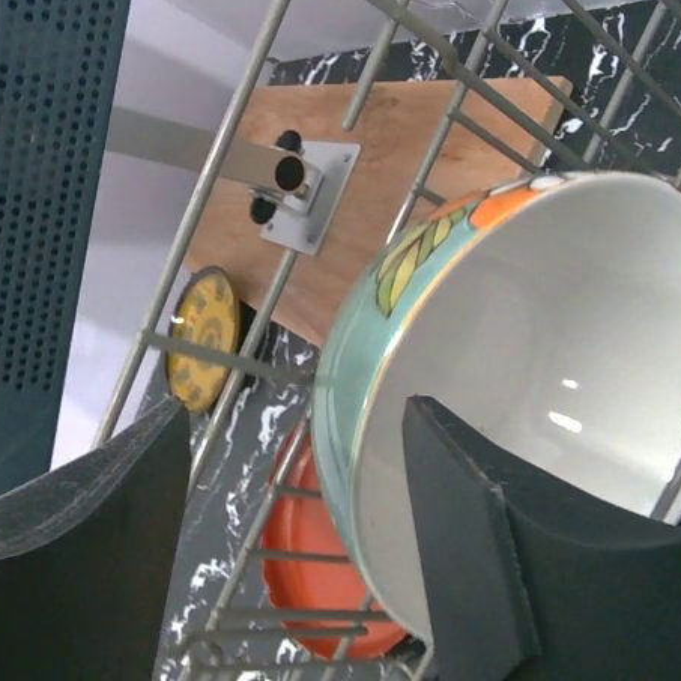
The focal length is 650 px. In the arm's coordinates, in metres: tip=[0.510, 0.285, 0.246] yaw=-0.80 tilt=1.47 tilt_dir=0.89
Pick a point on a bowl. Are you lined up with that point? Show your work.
Bowl: at (572, 351)
Where the gripper would land if lowered vertically: (378, 437)
Offset right in the image ≈ 0.011 m
Offset up in the image ≈ 0.053 m
Image right, in the arm's axes = (cos(yaw), sin(yaw)) = (cos(-0.80), sin(-0.80)) = (0.697, -0.717)
Image up, in the arm's axes = (-sin(yaw), cos(yaw)) = (0.717, 0.697)
Move = offset right × image right + offset up × image up = 0.011 × (0.697, -0.717) + 0.053 × (0.717, 0.697) = (0.046, 0.029) m
Goal = tip + move = (0.510, 0.285) + (0.046, 0.029) = (0.556, 0.314) m
Length of the move = √(0.046² + 0.029²) = 0.054 m
Lined up (within 0.02 m)? 0.054 ≥ 0.02, so no
